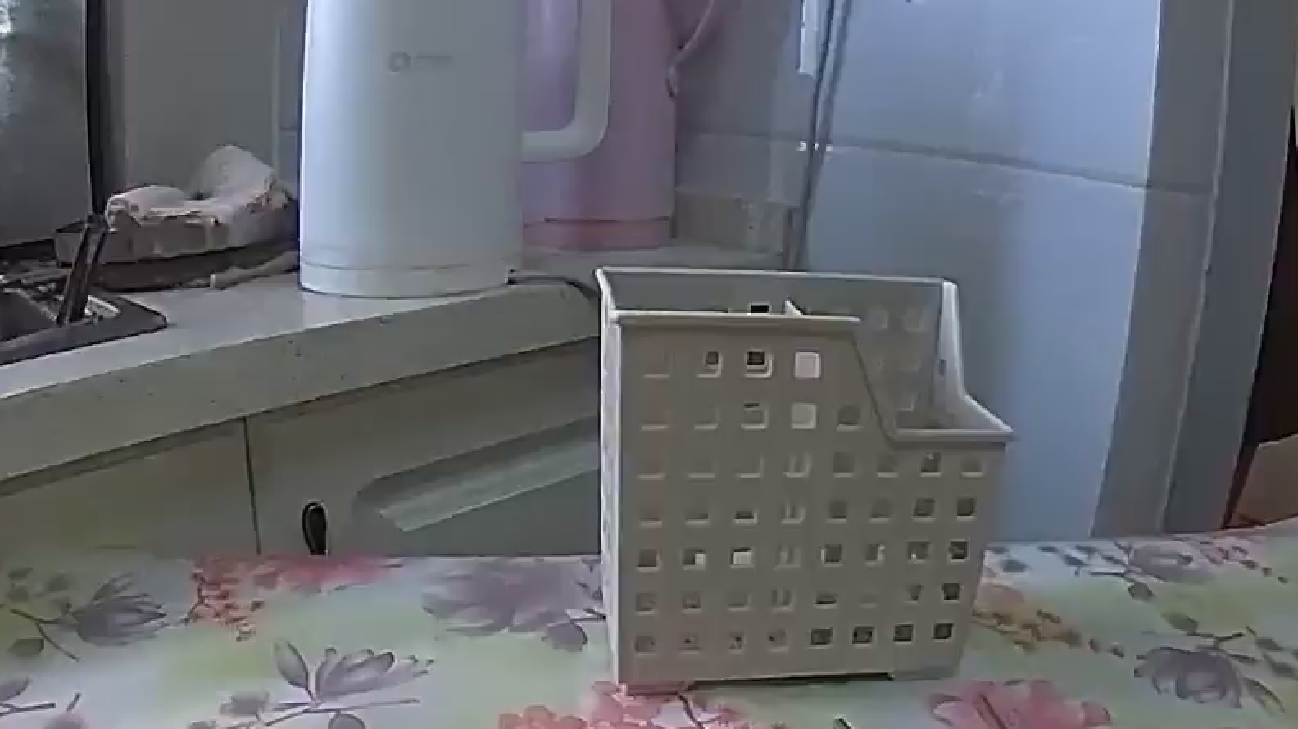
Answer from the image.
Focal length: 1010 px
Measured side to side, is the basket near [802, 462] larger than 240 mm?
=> no
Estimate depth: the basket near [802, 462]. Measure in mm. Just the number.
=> 357
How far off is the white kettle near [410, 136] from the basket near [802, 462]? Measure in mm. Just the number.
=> 356
